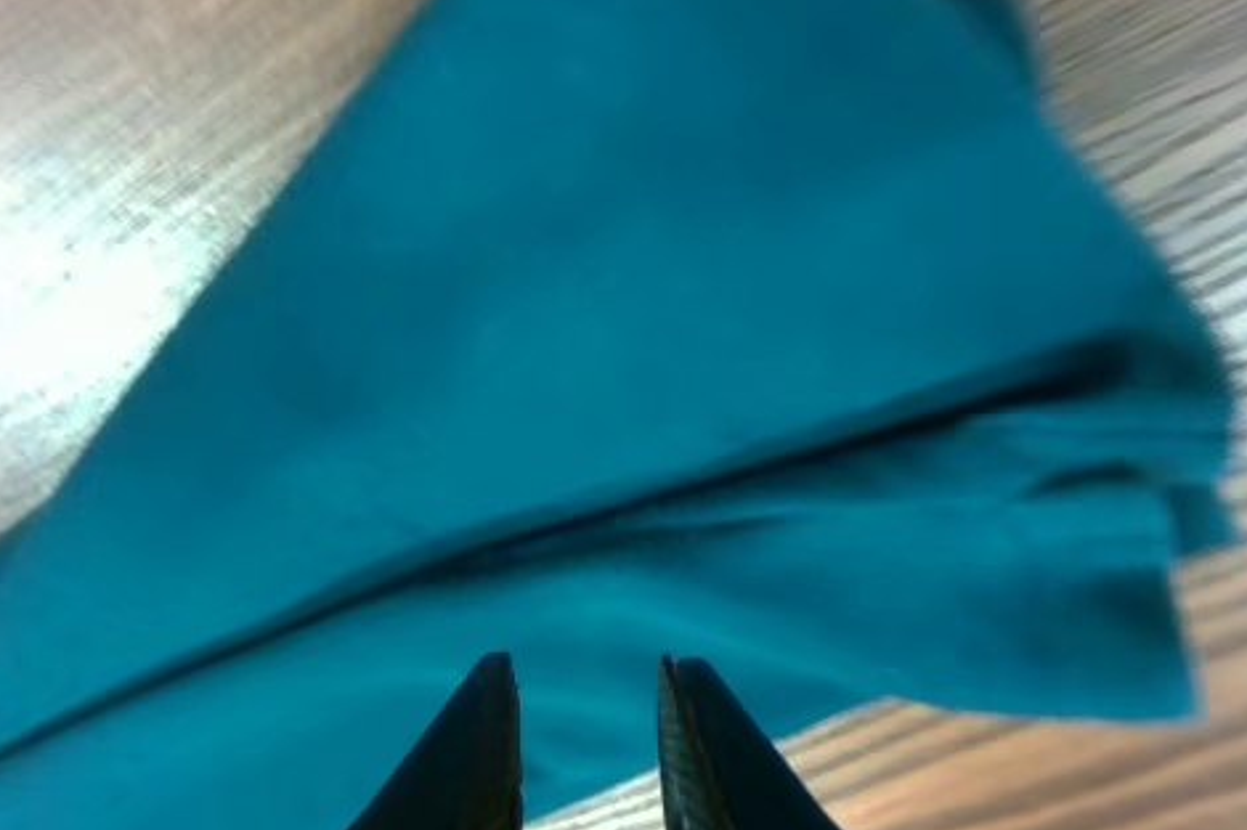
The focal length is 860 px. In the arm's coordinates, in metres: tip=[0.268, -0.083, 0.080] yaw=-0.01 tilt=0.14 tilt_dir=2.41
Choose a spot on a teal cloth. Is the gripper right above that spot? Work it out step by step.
Teal cloth: at (688, 356)
Where the gripper would land: (656, 405)
Offset right in the picture ≈ 0.006 m
Offset up in the picture ≈ 0.011 m
Picture right, in the arm's axes = (cos(yaw), sin(yaw)) = (cos(-0.01), sin(-0.01)) = (1.000, -0.010)
Picture up, in the arm's axes = (-sin(yaw), cos(yaw)) = (0.010, 1.000)
Move = offset right × picture right + offset up × picture up = 0.006 × (1.000, -0.010) + 0.011 × (0.010, 1.000) = (0.006, 0.011) m
Target = tip + move = (0.268, -0.083) + (0.006, 0.011) = (0.274, -0.072) m
Length of the move = √(0.006² + 0.011²) = 0.013 m
Lined up (within 0.02 m)? 0.013 < 0.02, so yes
